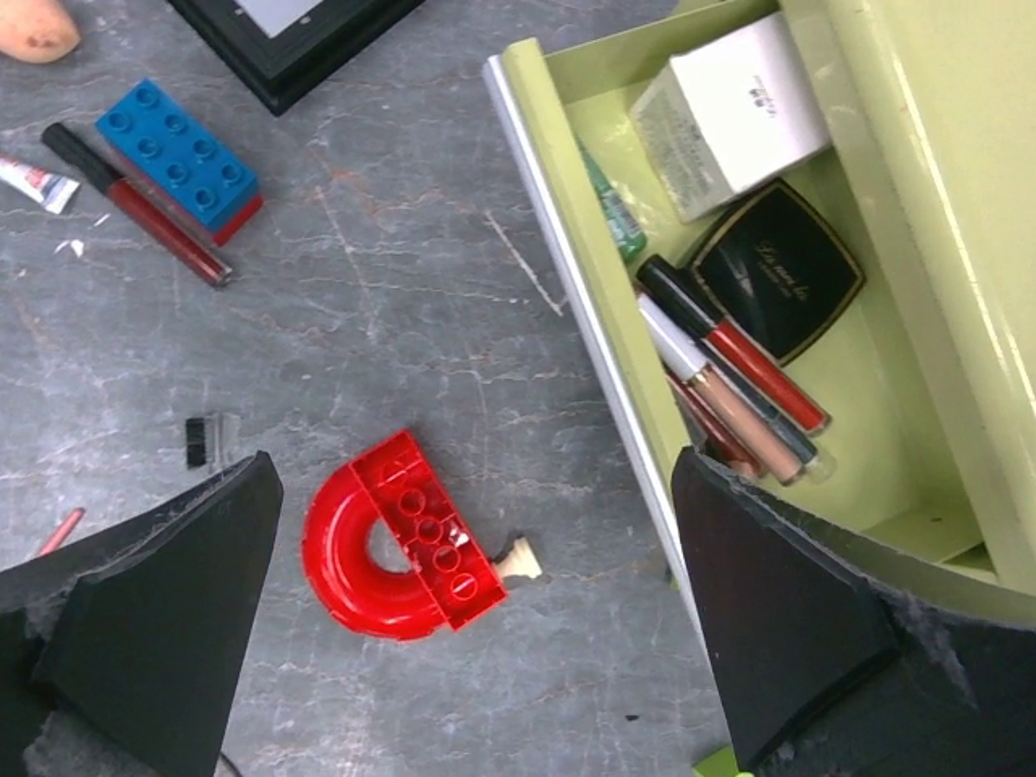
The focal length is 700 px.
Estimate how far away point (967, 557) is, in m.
0.273
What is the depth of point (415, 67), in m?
0.373
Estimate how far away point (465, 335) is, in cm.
36.8
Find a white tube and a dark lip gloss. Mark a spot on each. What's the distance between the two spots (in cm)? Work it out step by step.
White tube: pixel (49, 186), depth ≈ 32.4 cm
Dark lip gloss: pixel (63, 141), depth ≈ 32.0 cm
Gap across the image ≈ 2.2 cm
Depth gap = 32.4 - 32.0 = 0.4 cm
Distance = √(gap across the image² + depth gap²) = √(2.2² + 0.4²) = 2.2 cm
